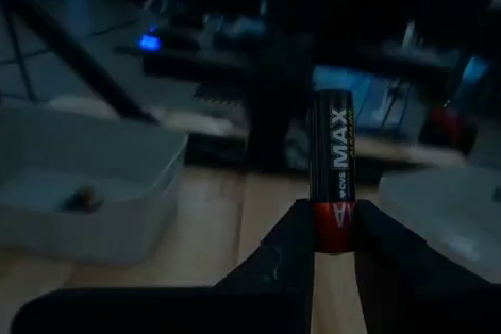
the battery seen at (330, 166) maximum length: 4.8cm
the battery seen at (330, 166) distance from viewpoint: 10.0cm
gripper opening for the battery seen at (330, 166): 1.3cm
